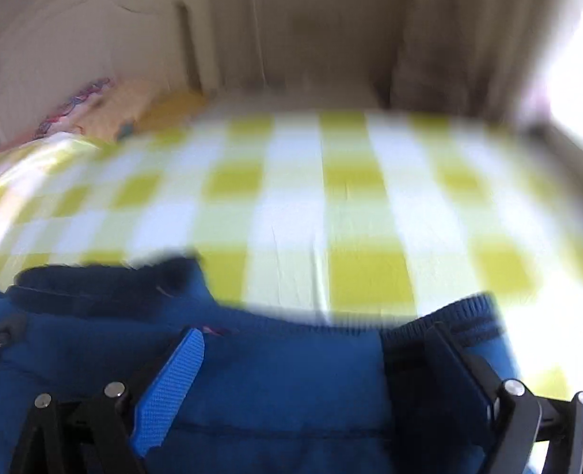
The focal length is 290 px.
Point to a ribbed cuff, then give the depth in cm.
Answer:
[458,317], 11.0 cm

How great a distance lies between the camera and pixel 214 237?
0.220 m

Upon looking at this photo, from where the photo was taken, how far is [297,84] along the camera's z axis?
87.2 cm

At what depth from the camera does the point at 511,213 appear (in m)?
0.219

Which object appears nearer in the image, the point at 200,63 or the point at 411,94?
the point at 411,94

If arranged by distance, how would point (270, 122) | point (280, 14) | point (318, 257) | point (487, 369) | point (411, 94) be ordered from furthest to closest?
1. point (280, 14)
2. point (411, 94)
3. point (270, 122)
4. point (318, 257)
5. point (487, 369)

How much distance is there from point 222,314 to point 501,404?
5.30 inches

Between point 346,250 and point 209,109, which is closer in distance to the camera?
point 346,250

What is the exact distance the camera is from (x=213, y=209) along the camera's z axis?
243 millimetres

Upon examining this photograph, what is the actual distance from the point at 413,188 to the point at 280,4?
35.88 inches

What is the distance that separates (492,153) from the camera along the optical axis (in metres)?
0.291

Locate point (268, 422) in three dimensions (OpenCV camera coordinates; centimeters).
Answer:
(-1.1, 7.6, 10.4)

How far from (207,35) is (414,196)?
0.962m

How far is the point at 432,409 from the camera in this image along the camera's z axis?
92 millimetres

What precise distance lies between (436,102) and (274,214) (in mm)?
658

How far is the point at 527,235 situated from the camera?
7.87 inches

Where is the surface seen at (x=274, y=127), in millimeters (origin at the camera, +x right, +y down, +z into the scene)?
(-22, -135, 342)

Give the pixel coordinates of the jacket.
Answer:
[278, 393]

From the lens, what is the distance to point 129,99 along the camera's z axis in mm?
808
